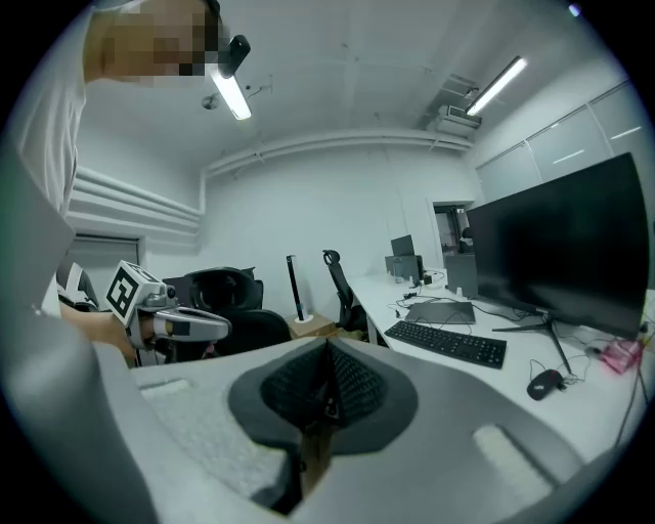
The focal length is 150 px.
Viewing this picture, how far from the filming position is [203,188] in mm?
1892

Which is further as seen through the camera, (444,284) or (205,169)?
(205,169)

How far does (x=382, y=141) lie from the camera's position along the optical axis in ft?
6.744

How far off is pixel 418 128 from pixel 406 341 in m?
3.822

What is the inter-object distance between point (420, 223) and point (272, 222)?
94.60 inches

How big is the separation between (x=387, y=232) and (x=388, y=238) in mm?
99

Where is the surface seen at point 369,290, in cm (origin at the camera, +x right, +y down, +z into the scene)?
(38.9, 27.4, 142.2)

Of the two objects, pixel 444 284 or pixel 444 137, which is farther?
pixel 444 137

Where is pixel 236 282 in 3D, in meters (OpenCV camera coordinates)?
(-0.303, 0.072, 0.464)

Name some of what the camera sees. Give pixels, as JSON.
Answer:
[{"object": "mouse", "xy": [544, 382]}]

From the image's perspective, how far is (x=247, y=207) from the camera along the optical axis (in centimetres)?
225.2

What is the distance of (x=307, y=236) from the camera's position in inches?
89.98

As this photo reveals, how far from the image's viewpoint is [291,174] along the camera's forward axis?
2.276m

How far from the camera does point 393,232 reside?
2.344m

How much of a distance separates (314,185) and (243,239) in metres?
1.418

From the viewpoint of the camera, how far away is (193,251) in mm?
2108

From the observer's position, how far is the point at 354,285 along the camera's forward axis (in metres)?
1.812

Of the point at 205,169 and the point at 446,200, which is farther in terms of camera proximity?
the point at 446,200
